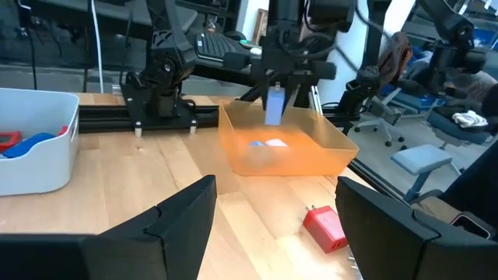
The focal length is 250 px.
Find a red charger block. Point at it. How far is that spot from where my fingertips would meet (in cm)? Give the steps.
Where the fingertips would meet: pixel (274, 186), depth ≈ 11.0 cm
Red charger block: pixel (320, 222), depth ≈ 34.8 cm
Ahead = object depth − fingertip depth = 34.8 − 11.0 = 23.8 cm
Right of the fingertips ≈ 8.6 cm
Down from the fingertips ≈ 9.2 cm
Straight-line distance = √(ahead² + right² + down²) = √(23.8² + 8.6² + 9.2²) = 26.9 cm
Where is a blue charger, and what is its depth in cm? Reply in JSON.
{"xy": [14, 150], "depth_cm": 33.9}
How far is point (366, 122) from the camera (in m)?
3.365
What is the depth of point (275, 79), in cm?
43.4
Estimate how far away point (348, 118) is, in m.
0.818
